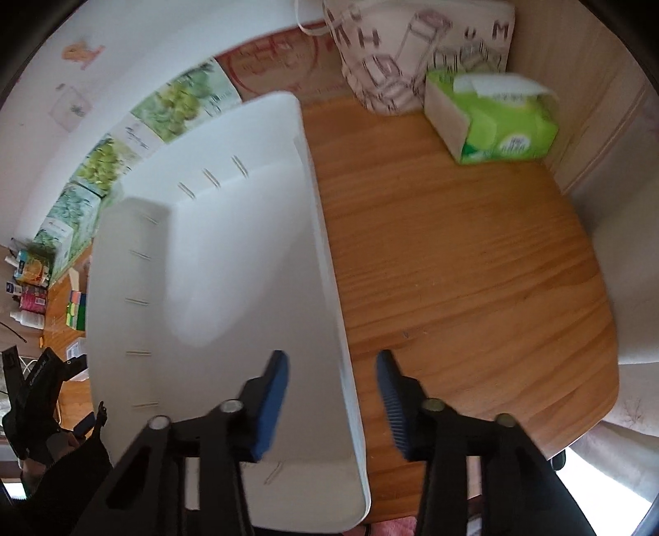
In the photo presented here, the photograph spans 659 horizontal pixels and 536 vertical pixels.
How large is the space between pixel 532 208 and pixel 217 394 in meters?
0.39

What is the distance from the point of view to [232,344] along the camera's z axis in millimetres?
225

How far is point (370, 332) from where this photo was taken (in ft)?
0.73

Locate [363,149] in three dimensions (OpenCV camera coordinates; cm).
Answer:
(3.5, -15.9, 26.3)

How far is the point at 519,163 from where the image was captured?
0.742 ft

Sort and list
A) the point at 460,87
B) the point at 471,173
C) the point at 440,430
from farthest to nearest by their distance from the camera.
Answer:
the point at 471,173
the point at 460,87
the point at 440,430

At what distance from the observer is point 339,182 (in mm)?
259

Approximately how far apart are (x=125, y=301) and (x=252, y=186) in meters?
0.20

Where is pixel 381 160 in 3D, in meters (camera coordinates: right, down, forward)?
(0.054, -0.140, 0.254)

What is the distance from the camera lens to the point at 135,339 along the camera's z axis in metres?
0.22

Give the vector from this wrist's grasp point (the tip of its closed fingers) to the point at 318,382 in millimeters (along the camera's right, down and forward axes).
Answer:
(-13, 42, 75)

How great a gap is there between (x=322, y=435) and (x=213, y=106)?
0.47 meters

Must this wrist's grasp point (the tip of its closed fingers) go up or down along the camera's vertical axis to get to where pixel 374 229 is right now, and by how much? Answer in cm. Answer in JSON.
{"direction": "up", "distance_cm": 9.3}

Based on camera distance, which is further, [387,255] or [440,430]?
[387,255]

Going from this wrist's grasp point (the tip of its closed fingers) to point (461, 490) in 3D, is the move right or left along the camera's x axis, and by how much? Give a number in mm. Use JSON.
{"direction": "right", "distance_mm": 31}

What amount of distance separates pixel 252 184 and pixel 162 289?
16.2 cm

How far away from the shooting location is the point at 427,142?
24.9 cm

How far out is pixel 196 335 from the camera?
0.23 m

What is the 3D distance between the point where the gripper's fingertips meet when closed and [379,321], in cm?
10.1

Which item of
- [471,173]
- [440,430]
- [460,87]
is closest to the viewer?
[440,430]

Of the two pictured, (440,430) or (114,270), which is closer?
(440,430)

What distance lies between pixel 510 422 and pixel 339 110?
36.9cm

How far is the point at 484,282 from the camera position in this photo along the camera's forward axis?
8.19 inches

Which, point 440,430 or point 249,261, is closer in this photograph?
point 440,430

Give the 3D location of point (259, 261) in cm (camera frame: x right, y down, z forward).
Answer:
(-7.0, -2.5, 23.8)

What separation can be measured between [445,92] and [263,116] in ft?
0.59

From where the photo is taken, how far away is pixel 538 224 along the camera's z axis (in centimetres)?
20.7
